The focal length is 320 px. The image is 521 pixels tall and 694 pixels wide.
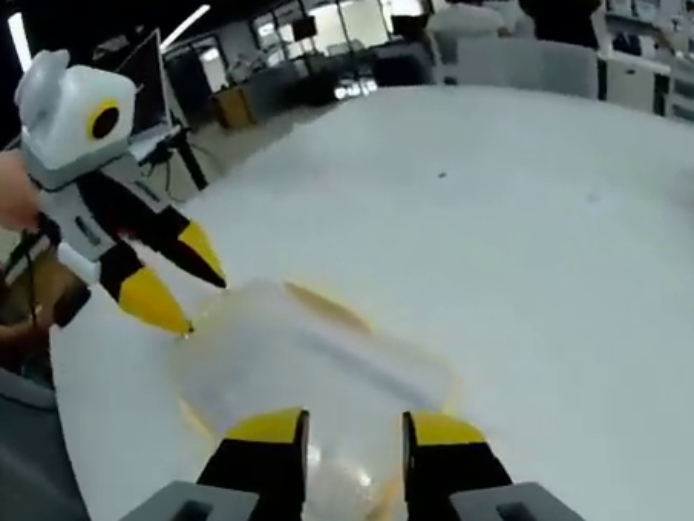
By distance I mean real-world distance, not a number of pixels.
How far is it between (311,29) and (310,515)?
16.555 ft

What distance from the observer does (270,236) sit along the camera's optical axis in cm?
41.9

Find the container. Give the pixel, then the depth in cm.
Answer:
[307, 380], 24.1 cm

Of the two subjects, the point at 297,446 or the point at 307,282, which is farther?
the point at 307,282

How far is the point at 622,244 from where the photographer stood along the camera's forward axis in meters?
0.248

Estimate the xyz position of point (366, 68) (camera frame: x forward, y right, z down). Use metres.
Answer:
(4.576, 0.311, -3.106)

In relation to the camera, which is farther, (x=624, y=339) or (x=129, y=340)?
(x=129, y=340)

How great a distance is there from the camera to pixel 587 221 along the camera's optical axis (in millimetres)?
288

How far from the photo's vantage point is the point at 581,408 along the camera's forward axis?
0.159m

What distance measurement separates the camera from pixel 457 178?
41.5 centimetres

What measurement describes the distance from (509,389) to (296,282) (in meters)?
0.227

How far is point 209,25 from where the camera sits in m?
4.438

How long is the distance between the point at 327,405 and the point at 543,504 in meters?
0.192

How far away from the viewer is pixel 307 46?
4.601 meters

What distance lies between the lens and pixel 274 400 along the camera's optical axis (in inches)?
9.14

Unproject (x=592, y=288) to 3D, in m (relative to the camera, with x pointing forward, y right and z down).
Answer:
(0.226, 0.216, 0.023)

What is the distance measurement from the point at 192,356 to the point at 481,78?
3.356 ft

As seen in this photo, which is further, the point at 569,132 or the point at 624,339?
the point at 569,132
